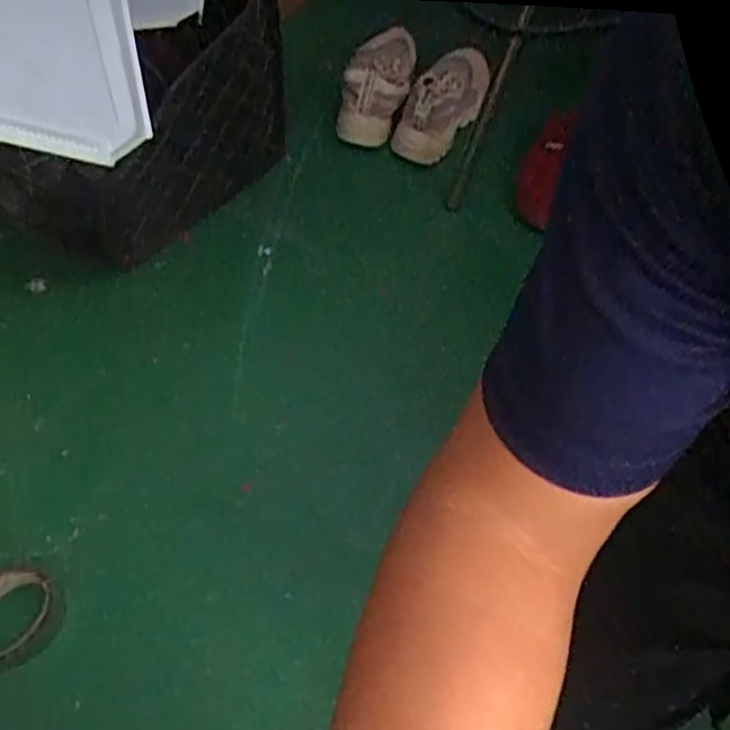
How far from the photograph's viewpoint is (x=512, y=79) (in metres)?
0.960

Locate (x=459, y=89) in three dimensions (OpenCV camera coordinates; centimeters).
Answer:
(15.0, -43.8, 114.0)

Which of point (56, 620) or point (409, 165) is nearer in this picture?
point (56, 620)

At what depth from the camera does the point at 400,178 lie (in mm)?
1085

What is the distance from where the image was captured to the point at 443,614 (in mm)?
294

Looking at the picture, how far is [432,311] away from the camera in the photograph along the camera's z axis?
1.127 metres

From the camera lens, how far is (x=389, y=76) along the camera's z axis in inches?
43.37

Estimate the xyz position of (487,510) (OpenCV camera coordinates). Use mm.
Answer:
(52, 63, 308)

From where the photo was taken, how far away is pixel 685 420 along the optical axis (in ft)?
0.899

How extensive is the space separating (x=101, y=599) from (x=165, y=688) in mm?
126

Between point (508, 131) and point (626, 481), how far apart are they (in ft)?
2.634

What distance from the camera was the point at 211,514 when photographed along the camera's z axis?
828mm

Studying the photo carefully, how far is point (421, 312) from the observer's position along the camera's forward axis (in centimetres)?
114.5

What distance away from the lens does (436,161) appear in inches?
43.49

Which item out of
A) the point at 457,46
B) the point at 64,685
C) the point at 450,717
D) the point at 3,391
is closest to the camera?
the point at 450,717

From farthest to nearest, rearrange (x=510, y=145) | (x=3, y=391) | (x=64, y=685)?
(x=510, y=145) → (x=3, y=391) → (x=64, y=685)

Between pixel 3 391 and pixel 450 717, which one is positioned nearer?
pixel 450 717

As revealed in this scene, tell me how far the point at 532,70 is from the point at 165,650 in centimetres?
86.7

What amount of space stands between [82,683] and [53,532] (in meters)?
0.172

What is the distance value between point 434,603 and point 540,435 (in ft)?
0.270

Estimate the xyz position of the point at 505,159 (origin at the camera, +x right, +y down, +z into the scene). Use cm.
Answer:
(19.8, -29.1, 101.4)

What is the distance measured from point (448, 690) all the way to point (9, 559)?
668mm
